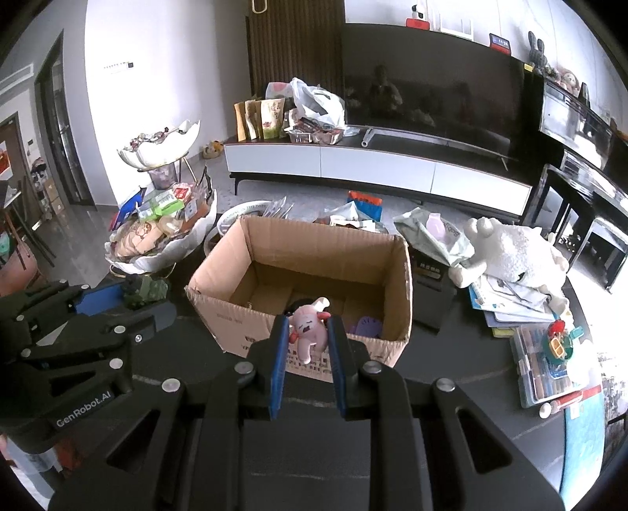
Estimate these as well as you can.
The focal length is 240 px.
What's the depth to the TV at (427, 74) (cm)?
98.5
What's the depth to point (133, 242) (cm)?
34.4
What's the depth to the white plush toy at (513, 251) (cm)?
32.1
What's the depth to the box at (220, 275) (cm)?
29.7
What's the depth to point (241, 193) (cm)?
168.8
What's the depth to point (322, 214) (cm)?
44.6
